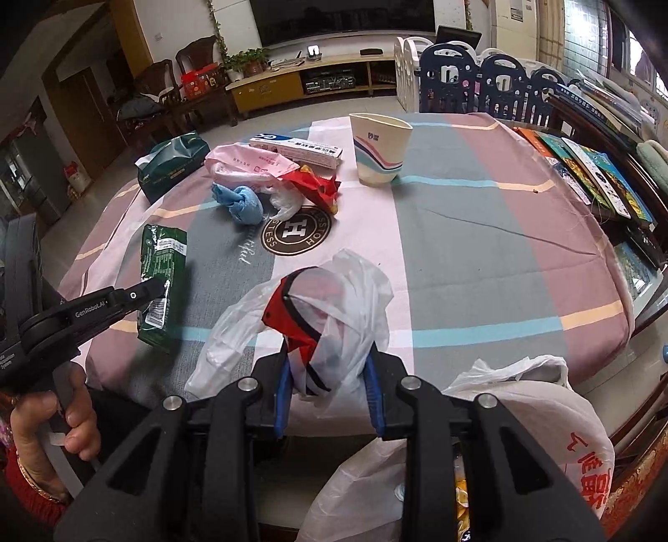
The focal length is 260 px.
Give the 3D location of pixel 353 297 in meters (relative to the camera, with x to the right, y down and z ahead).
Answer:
(0.009, 0.010, 0.100)

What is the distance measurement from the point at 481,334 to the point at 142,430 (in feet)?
0.738

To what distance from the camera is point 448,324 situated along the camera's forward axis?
7.66 inches

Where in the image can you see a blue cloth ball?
[242,202]

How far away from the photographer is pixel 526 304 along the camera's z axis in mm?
188

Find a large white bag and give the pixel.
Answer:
(530, 421)

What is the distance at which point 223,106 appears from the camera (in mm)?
2095

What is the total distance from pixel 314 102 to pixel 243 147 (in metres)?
2.167

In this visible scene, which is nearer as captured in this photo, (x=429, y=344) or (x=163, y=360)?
(x=429, y=344)

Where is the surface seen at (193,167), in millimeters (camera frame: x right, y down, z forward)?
(-268, -201, 421)

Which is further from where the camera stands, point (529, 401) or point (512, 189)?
point (512, 189)

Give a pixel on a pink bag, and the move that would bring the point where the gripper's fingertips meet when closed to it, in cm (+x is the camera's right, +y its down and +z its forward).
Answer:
(246, 165), offset (-10.9, -17.2, 17.0)

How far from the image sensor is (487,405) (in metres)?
0.062

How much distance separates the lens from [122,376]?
7.93 inches

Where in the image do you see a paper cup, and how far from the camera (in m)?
(380,148), 0.279 m

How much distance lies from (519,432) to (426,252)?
0.684 ft

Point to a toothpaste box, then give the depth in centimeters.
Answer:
[297, 150], 33.6 centimeters

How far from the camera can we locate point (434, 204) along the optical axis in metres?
0.280

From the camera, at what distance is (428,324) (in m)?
0.198

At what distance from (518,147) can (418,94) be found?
1.176 metres

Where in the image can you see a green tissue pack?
[171,165]

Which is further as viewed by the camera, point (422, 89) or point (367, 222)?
point (422, 89)

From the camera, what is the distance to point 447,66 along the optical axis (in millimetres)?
973
